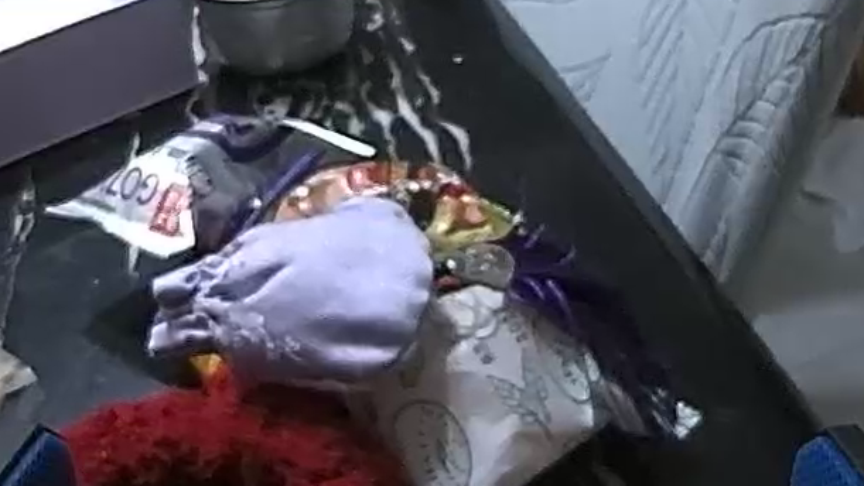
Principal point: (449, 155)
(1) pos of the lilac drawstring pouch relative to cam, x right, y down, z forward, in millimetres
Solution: [-31, 29, 214]
